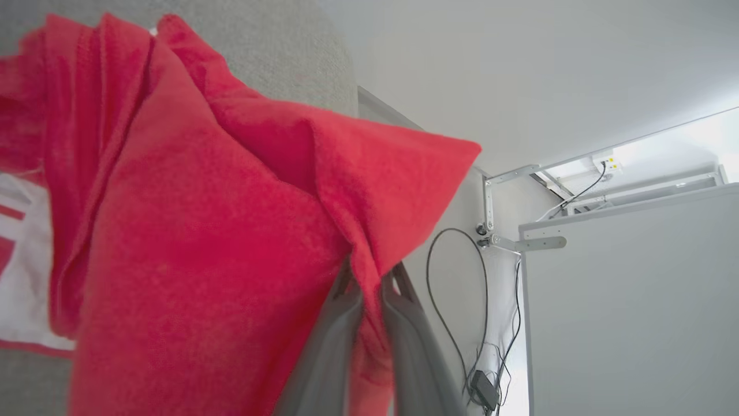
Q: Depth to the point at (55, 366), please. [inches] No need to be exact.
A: 5 inches.
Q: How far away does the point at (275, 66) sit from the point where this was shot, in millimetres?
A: 248 millimetres.
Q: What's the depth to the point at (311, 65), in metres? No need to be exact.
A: 0.28 metres.
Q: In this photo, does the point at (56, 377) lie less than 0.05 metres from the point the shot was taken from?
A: Nope.
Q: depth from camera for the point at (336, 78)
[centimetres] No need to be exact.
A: 32 centimetres.
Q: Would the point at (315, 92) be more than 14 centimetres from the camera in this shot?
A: Yep.
